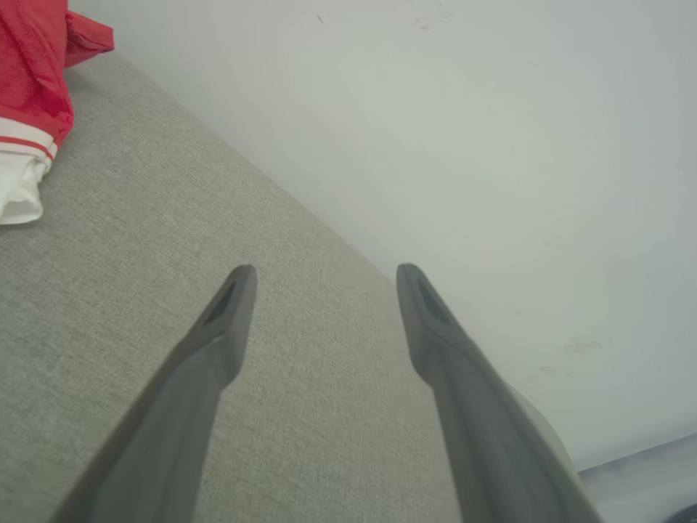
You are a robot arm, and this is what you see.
The camera depth at the spot at (624, 61) is 20 in.
The spot at (418, 163) appears at a camera distance of 23 in.
Between the spot at (9, 273) and the spot at (436, 219), the one closer to the camera is the spot at (9, 273).
Between the spot at (266, 451) and the spot at (138, 421), the greater distance from the camera belongs to the spot at (266, 451).
The segment joining the spot at (418, 163) and the spot at (138, 421) has a length of 23 in.
The spot at (557, 115) lies at roughly 21 in from the camera.
Between the spot at (557, 115) and the spot at (436, 219), the distance is 10 in.
The Euclidean distance from the spot at (9, 273) to the spot at (624, 61) measures 28 in.
